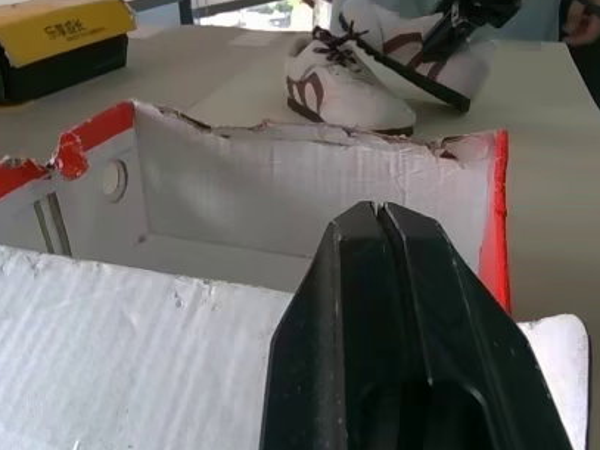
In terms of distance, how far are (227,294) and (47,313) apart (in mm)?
43

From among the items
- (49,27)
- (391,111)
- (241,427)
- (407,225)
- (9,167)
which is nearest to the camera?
(407,225)

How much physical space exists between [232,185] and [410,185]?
91mm

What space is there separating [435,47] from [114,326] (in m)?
0.412

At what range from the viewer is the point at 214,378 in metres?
0.117

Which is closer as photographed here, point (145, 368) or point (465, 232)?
point (145, 368)

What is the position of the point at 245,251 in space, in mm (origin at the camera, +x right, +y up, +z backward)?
(-29, -14, -313)

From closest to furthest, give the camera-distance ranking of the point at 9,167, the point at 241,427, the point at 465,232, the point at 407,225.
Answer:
the point at 407,225 < the point at 241,427 < the point at 9,167 < the point at 465,232

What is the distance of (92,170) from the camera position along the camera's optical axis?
0.266m

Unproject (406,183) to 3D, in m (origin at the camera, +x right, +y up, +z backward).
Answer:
(0.049, 0.019, -0.270)

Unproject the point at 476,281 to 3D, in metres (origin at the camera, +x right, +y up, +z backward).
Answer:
(0.022, -0.007, -0.073)

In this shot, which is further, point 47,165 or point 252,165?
point 252,165

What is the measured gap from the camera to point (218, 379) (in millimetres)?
117

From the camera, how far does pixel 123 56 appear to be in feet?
2.208

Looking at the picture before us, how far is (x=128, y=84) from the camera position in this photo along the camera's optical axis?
0.613m

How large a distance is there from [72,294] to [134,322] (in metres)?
0.019

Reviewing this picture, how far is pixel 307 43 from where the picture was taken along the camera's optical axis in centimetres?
50.8

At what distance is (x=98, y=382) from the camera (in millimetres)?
123

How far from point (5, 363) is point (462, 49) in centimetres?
43.8

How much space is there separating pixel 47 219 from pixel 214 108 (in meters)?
0.316

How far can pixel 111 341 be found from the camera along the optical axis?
5.07 inches

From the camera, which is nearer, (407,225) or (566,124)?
(407,225)

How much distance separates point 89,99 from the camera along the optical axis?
0.569m
